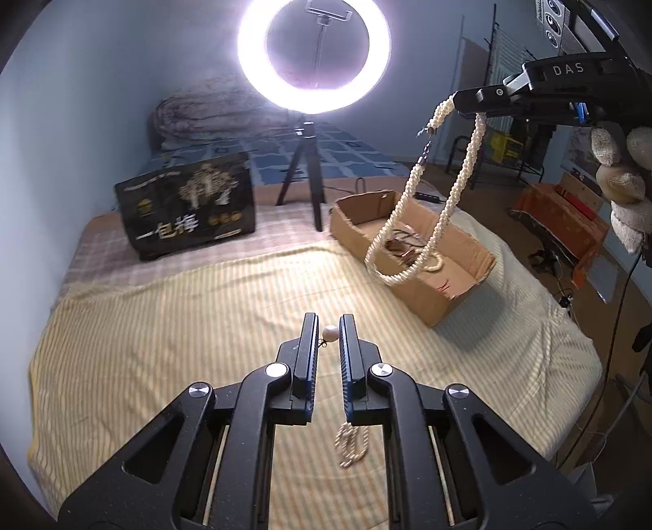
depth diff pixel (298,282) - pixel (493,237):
-14.7 centimetres.
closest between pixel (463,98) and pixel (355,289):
Pixel (463,98).
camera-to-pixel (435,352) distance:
28.4 centimetres.
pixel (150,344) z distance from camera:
24.4 centimetres.
